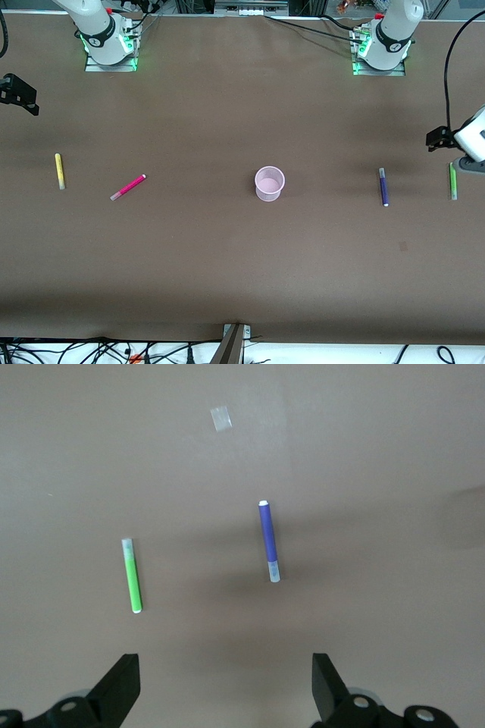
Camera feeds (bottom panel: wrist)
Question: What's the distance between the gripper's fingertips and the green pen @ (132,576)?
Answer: 15in

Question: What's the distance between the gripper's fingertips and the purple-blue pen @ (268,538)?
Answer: 12in

